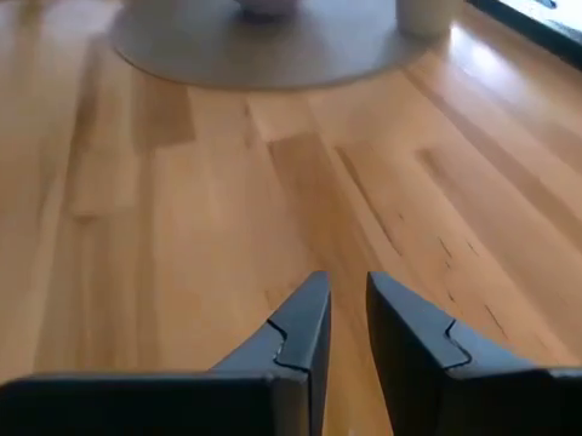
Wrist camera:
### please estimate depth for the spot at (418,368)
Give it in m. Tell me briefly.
About 0.066 m.

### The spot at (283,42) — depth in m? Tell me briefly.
Roughly 0.360 m from the viewpoint.

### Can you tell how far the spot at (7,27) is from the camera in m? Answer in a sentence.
That's 0.432 m.

